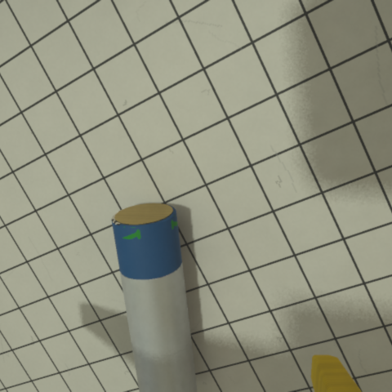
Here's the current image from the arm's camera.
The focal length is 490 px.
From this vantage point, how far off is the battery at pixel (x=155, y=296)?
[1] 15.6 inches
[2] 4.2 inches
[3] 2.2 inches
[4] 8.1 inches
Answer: 2
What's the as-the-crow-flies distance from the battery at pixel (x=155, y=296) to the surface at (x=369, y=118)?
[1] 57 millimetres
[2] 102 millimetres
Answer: 1
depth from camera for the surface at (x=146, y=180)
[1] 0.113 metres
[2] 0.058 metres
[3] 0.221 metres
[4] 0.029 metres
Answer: 1
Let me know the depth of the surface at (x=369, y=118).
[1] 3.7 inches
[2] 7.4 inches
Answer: 1
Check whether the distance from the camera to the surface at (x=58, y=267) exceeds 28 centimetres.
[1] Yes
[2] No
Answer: 2
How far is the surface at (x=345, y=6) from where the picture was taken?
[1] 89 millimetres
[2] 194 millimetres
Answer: 1
